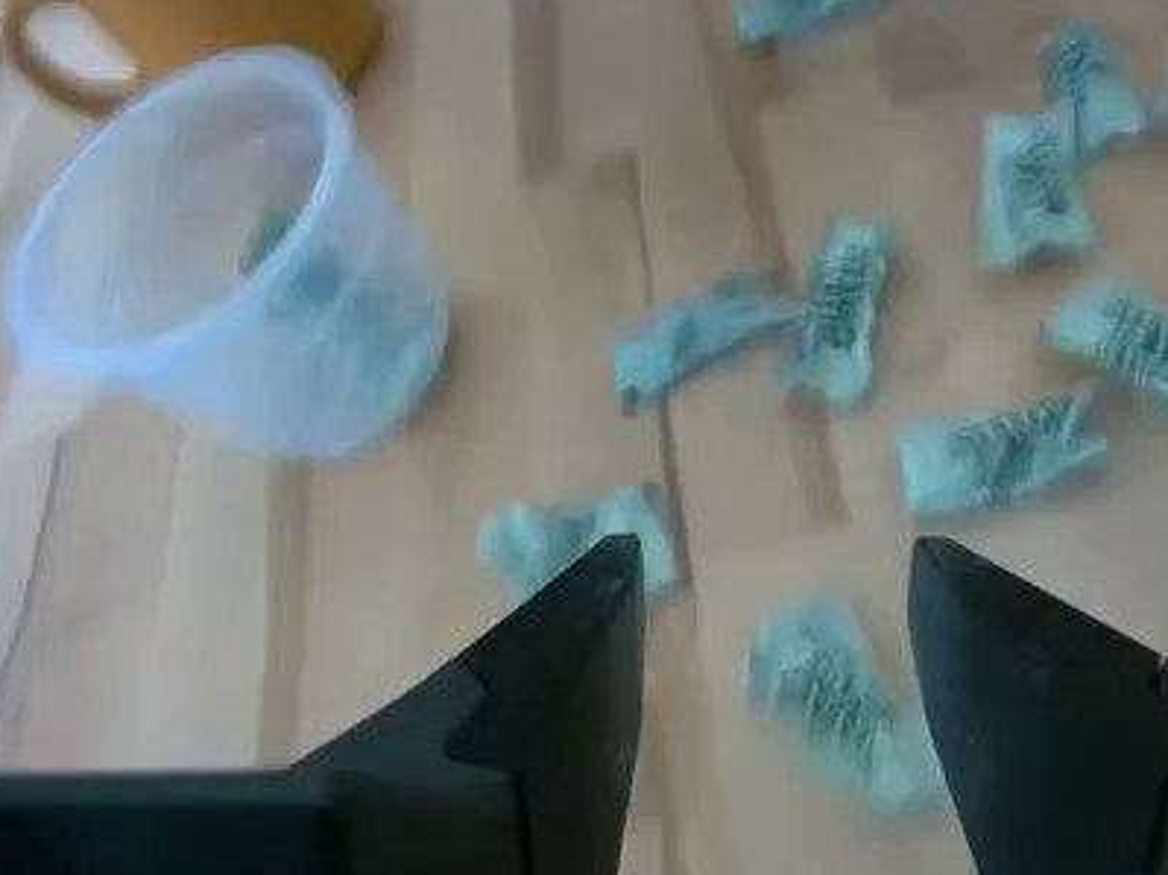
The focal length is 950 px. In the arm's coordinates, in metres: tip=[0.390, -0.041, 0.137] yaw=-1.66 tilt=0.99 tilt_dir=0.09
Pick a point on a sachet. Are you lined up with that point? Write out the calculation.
Sachet: at (829, 706)
Going straight down, the gripper lands at: (895, 811)
Error right in the picture ≈ -0.012 m
Error up in the picture ≈ 0.024 m
Picture right, in the arm's axes = (cos(yaw), sin(yaw)) = (cos(-1.66), sin(-1.66)) = (-0.089, -0.996)
Picture up, in the arm's axes = (-sin(yaw), cos(yaw)) = (0.996, -0.089)
Move = error right × picture right + error up × picture up = -0.012 × (-0.089, -0.996) + 0.024 × (0.996, -0.089) = (0.025, 0.010) m
New position = tip + move = (0.390, -0.041) + (0.025, 0.010) = (0.415, -0.031) m
Distance to move = √(0.025² + 0.010²) = 0.027 m
Lined up (within 0.02 m)? 0.027 ≥ 0.02, so no
